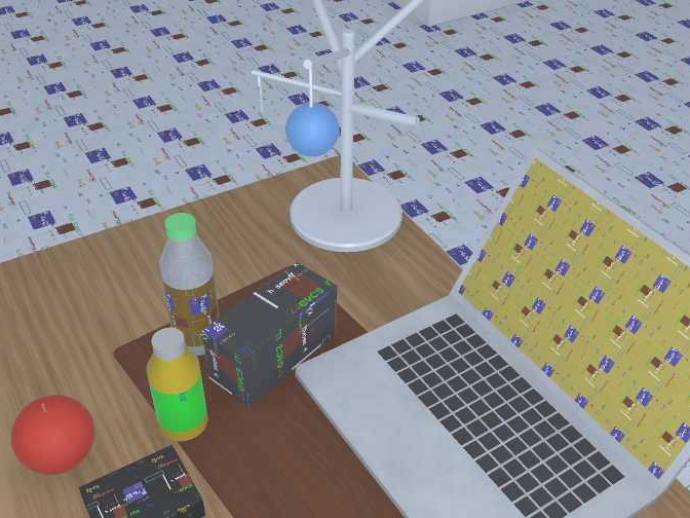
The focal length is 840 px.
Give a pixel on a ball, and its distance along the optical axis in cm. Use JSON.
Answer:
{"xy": [312, 130], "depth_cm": 85.0}

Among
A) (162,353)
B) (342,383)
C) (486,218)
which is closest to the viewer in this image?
(162,353)

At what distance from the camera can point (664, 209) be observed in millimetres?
2554

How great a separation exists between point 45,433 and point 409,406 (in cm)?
35.5

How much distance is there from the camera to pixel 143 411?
0.88 meters

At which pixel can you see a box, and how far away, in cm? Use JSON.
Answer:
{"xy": [145, 490], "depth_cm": 77.3}

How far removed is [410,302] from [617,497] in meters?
0.33

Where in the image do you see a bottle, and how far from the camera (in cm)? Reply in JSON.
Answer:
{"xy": [176, 386], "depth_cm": 79.4}

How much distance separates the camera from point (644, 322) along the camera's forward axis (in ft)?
2.67

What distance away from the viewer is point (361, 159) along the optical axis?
273.7cm

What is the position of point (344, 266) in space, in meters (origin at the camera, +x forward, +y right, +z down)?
(1.052, -0.001, 0.010)

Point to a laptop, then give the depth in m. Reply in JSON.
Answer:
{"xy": [548, 366], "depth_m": 0.890}

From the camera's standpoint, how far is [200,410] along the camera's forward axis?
2.749ft

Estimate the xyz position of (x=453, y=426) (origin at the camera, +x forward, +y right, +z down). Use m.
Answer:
(0.849, 0.110, 0.170)

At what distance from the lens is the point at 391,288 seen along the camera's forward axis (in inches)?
40.25

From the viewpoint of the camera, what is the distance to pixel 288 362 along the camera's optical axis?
903mm

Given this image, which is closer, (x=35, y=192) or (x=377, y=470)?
(x=377, y=470)

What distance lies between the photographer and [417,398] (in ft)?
2.88

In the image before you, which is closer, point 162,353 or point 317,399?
point 162,353

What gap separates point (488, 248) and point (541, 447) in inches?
9.47

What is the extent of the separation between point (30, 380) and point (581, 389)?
0.59 meters
